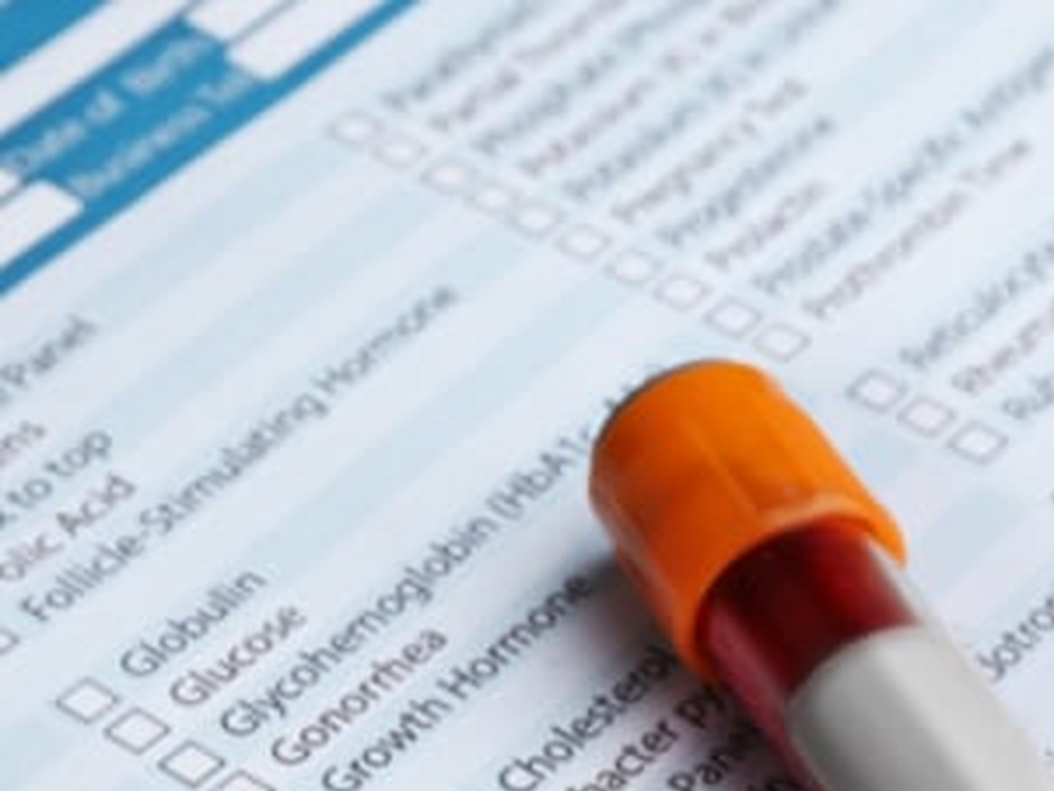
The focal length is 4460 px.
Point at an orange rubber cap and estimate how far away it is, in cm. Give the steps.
Position in the image: (716, 484)
Edges: (604, 523), (831, 446)
Span in pixels = √((831 − 604)² + (523 − 446)²) = 240 px
Real span ≈ 1.4 cm
Distance = focal length × real span / span in pixels = 4460 × 1.4 / 240 = 26.0 cm
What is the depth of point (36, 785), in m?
0.262
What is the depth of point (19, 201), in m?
0.294
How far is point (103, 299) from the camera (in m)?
0.289
